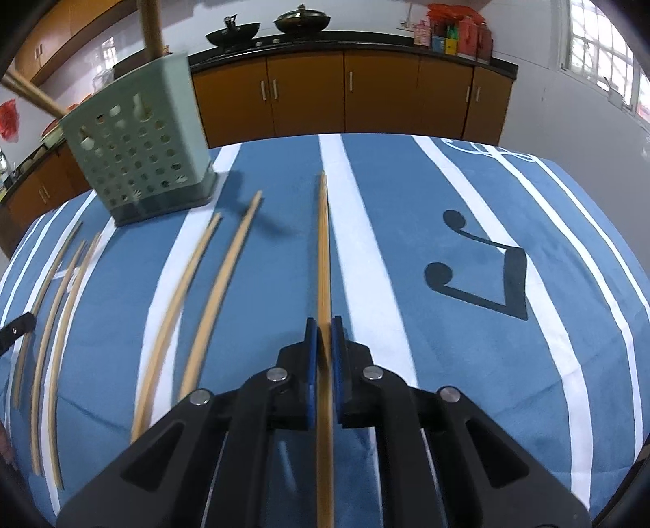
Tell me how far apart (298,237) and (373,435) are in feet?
0.44

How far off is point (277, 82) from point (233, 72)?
230 mm

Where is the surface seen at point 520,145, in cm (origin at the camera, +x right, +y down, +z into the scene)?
(130.5, -79.6, 113.3)

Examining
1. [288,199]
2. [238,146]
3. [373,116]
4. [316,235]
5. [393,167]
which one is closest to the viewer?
[316,235]

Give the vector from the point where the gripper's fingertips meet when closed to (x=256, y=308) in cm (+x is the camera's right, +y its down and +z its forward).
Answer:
(-4.1, -1.1, 1.2)

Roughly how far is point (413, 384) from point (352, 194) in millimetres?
159

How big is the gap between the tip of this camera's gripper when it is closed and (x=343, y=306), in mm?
20

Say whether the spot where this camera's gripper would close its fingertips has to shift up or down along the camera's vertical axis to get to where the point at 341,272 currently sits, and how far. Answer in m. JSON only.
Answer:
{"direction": "up", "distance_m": 0.031}

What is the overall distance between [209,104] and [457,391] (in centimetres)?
139.8

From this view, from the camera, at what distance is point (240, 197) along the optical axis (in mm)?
214

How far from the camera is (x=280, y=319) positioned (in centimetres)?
13.6

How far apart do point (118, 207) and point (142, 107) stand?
0.12 meters

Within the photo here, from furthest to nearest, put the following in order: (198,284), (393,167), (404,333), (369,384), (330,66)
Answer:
(330,66) → (393,167) → (198,284) → (404,333) → (369,384)

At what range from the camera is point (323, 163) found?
0.25m

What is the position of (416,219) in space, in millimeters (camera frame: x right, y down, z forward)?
(74, -36, 189)

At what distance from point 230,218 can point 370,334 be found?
14.3cm

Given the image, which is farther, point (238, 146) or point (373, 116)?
point (373, 116)

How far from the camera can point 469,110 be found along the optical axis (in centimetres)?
114.9

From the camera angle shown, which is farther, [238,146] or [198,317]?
[238,146]

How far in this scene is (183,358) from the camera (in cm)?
11.9

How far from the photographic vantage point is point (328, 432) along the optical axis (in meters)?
0.10

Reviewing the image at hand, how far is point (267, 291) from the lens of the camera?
14.8 centimetres

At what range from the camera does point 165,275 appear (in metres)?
0.16

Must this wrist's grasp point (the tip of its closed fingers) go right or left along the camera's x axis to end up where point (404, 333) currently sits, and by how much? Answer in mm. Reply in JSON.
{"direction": "right", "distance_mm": 43}

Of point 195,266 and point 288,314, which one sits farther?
point 195,266

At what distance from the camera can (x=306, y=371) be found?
0.08 meters

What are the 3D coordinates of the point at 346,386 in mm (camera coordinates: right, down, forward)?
(7, 39, 73)
